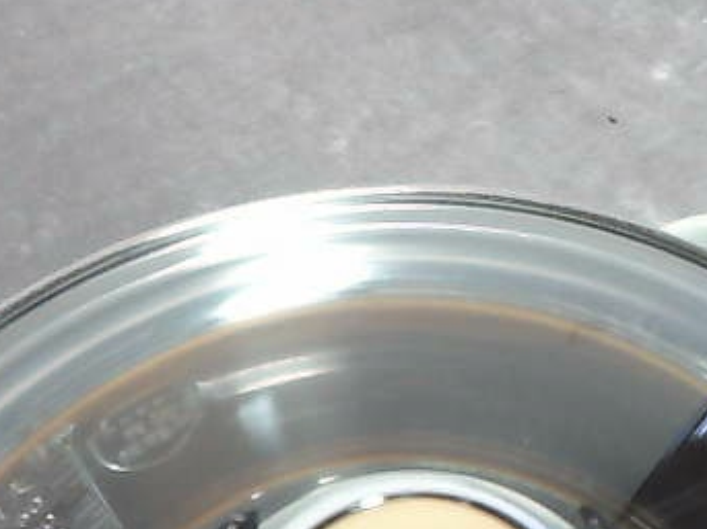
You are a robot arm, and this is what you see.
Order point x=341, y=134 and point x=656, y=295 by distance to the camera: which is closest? point x=656, y=295
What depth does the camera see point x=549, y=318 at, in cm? 19.9
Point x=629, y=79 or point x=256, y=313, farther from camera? point x=629, y=79
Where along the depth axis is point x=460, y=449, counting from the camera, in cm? 19.7
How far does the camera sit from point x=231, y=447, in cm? 19.8
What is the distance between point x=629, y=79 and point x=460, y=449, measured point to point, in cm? 28.6
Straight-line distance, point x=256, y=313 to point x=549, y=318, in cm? 6.3
